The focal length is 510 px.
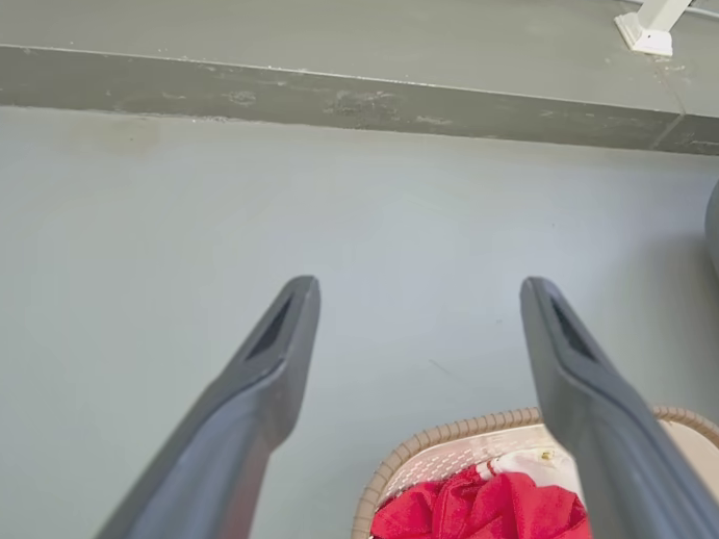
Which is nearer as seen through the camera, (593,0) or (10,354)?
(10,354)

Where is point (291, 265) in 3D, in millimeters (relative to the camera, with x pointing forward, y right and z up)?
(511, -65, 4)

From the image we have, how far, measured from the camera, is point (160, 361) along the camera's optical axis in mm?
447

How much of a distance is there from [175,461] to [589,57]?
0.736 meters

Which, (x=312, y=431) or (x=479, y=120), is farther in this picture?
(x=479, y=120)

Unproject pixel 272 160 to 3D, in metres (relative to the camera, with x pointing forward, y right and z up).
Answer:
(0.569, -0.095, 0.120)

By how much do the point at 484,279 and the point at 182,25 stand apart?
0.415m

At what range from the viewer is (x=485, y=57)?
609 millimetres

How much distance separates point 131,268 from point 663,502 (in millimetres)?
489

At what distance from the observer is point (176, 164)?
0.545m

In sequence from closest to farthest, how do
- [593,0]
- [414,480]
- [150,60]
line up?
[414,480] < [150,60] < [593,0]

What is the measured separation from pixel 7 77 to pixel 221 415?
1.904 ft

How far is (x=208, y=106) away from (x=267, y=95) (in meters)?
0.067

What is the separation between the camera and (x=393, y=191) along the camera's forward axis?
578 millimetres

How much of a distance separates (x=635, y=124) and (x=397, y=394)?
48.1 cm

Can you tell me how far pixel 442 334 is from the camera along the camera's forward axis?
0.501 m

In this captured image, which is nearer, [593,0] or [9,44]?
[9,44]

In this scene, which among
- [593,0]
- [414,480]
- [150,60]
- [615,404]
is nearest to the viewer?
[615,404]

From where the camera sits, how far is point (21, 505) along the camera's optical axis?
1.248ft

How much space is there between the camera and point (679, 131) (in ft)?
2.157

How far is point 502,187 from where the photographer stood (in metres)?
0.609

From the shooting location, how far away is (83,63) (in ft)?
1.675

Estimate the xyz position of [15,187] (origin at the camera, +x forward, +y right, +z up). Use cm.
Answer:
(50.1, -32.5, 7.8)
